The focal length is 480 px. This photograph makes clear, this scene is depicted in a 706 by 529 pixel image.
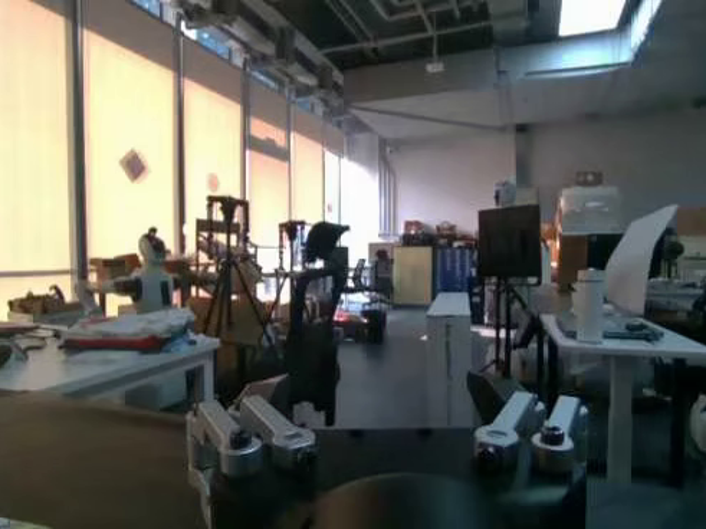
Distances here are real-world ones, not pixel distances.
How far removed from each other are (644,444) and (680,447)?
61.7cm

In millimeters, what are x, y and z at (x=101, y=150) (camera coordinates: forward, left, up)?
(4401, 2330, 1057)

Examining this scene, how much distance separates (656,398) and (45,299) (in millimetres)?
4340

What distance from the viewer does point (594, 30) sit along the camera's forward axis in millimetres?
5783

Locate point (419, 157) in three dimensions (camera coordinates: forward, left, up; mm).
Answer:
(8220, -1146, 1850)

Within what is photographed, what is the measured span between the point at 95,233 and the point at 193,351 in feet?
11.933

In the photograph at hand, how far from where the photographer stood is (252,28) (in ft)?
18.402

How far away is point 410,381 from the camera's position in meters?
3.725

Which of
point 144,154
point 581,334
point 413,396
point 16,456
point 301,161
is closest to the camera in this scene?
point 16,456

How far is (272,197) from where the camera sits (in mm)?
7020

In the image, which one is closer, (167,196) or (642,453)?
(642,453)

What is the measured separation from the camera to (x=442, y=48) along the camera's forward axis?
675.5 cm

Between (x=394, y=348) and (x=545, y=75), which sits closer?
(x=394, y=348)

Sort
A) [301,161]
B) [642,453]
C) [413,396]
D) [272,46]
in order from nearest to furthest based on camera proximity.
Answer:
1. [642,453]
2. [413,396]
3. [272,46]
4. [301,161]

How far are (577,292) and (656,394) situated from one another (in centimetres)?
257.4

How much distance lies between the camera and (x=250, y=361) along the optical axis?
2.143m

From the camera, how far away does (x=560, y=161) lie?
24.797 ft

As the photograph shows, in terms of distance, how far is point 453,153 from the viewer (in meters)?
8.054

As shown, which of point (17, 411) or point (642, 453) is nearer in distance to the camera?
point (17, 411)

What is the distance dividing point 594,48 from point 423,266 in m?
4.024

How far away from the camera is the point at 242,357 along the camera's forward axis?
2004mm

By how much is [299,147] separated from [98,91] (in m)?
3.601

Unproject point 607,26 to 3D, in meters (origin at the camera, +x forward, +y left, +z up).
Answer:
(5.619, -3.039, 2.837)
